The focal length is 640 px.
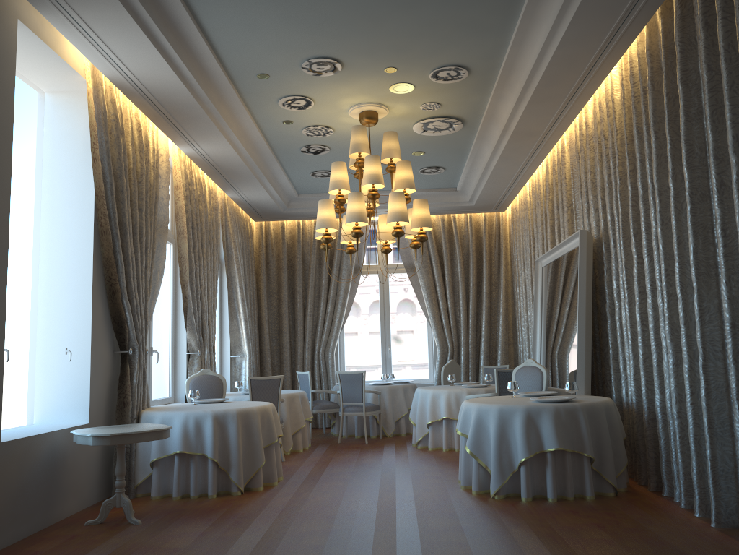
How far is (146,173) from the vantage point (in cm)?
735

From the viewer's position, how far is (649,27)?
18.8ft

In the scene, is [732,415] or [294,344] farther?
[294,344]

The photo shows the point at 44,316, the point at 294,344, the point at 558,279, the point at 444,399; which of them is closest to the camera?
the point at 44,316

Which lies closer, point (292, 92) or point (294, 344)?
point (292, 92)

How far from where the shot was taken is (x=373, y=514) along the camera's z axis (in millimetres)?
5357

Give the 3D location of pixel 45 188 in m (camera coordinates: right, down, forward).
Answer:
(-3.21, -0.88, 6.34)

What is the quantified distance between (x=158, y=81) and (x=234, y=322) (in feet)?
18.5

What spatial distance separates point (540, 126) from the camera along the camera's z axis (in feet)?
25.8

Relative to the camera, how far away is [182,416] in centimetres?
630

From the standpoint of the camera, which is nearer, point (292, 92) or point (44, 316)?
point (44, 316)

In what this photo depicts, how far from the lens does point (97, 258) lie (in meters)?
6.34

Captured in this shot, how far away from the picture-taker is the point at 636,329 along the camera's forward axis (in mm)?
6337

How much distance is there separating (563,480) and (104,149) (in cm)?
537

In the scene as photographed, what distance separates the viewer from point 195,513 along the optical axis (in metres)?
5.58

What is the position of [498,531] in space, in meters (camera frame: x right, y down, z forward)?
(0.95, 1.87, 4.72)

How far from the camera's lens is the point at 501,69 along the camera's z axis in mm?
6808

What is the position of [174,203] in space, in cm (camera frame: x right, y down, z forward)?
(-281, -106, 920)

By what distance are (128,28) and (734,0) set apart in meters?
4.55

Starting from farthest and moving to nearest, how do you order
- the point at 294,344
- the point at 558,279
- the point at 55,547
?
the point at 294,344, the point at 558,279, the point at 55,547

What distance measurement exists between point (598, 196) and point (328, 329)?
254 inches

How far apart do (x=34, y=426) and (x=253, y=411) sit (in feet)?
6.66

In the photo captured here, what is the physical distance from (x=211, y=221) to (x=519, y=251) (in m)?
5.55
